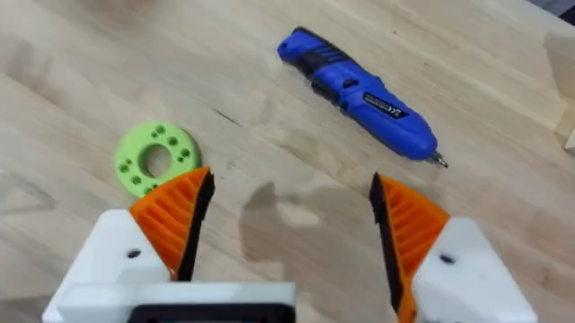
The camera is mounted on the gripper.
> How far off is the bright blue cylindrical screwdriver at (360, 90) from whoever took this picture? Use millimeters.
about 351 millimeters
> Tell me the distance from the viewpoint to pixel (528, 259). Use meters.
about 0.372 meters
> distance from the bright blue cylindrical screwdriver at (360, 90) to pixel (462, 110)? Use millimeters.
about 136 millimeters
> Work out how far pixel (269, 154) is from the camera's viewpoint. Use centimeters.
about 38.3 centimeters
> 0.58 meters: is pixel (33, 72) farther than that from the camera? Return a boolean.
false
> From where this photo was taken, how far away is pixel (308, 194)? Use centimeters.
about 37.8 centimeters
